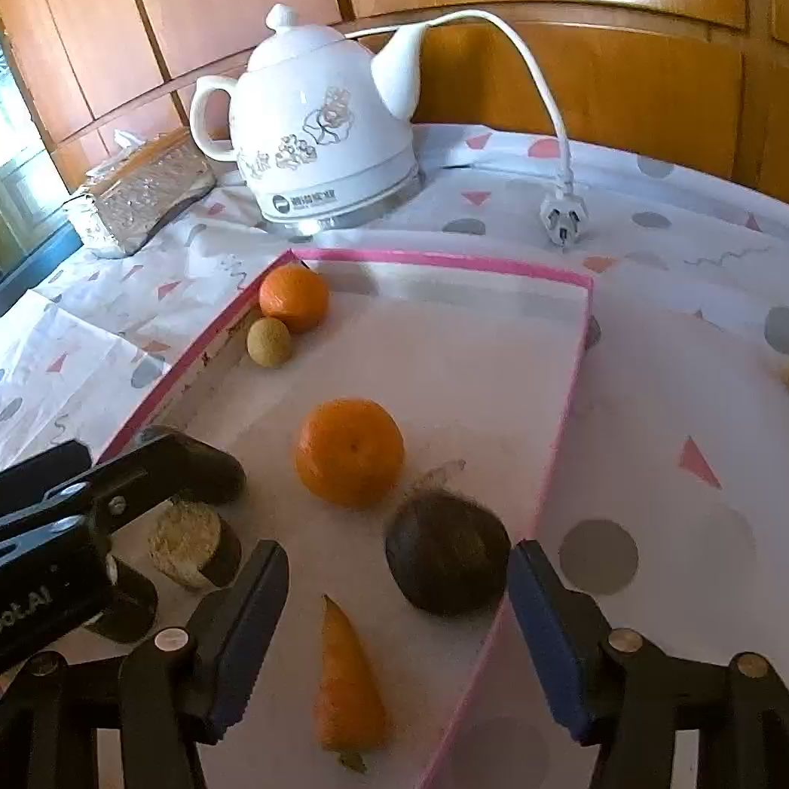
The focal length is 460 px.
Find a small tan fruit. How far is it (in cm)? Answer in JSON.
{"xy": [270, 345], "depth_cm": 22.9}
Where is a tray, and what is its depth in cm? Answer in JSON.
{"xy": [467, 349], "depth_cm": 22.3}
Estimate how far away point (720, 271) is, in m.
0.232
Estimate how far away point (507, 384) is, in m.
0.204
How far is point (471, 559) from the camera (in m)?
0.135
